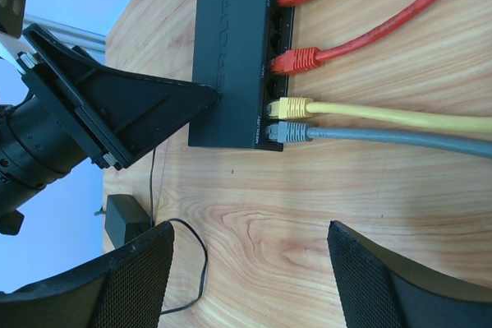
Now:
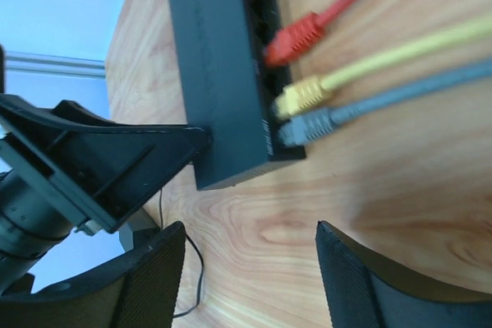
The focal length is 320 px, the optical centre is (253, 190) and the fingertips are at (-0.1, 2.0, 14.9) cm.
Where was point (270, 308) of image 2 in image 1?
[283, 327]
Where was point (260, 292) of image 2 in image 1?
[274, 309]
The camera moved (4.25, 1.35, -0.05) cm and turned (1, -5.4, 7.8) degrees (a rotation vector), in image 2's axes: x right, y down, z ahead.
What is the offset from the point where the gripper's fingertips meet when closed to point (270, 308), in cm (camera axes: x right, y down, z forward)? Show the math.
In image 1: (283, 327)
Lens distortion: small
Without the rotation = (283, 327) rotated by (-1, 5.4, -7.8) degrees = (333, 328)
Parallax in x = 333 - 270 = 63 px
Pixels from centre = 333 - 253 = 80 px
Depth = (focal length × move right - pixels from centre × move ahead) / parallax = (320 × 4.25 - 80 × (-0.05)) / 63 = (1360 - (-4)) / 63 = 1364 / 63 = 21.7 cm
Right of the camera = (x - centre x) × depth / focal length = (270 - 253) × 21.7 / 320 = 1.2 cm
Down from the camera = (y - centre y) × depth / focal length = (308 - 190) × 21.7 / 320 = 8.0 cm
Offset = (right, down, depth) - fingertips = (1.2, 8.0, 21.7) - (-0.1, 2.0, 14.9) = (1.3, 6.0, 6.8) cm
Between the fingers? no
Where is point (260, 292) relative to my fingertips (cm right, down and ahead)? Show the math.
In image 1: (274, 309)
Lens distortion: small
Without the rotation = (274, 309) rotated by (-1, 5.4, -7.8) degrees = (321, 311)
Parallax in x = 321 - 260 = 61 px
Pixels from centre = 321 - 253 = 68 px
Depth = (focal length × move right - pixels from centre × move ahead) / parallax = (320 × 4.25 - 68 × (-0.05)) / 61 = (1360 - (-3.4)) / 61 = 1363.4 / 61 = 22.4 cm
Right of the camera = (x - centre x) × depth / focal length = (260 - 253) × 22.4 / 320 = 0.5 cm
Down from the camera = (y - centre y) × depth / focal length = (292 - 190) × 22.4 / 320 = 7.1 cm
Offset = (right, down, depth) - fingertips = (0.5, 7.1, 22.4) - (-0.1, 2.0, 14.9) = (0.6, 5.1, 7.5) cm
Between the fingers? no
